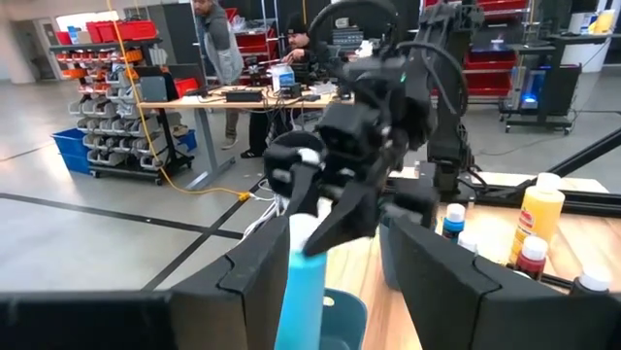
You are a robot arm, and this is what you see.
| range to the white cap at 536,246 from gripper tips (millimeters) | 435 |
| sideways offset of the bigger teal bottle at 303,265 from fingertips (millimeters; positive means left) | 19 |
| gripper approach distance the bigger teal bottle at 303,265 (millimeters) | 116 |
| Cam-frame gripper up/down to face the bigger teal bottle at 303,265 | down |
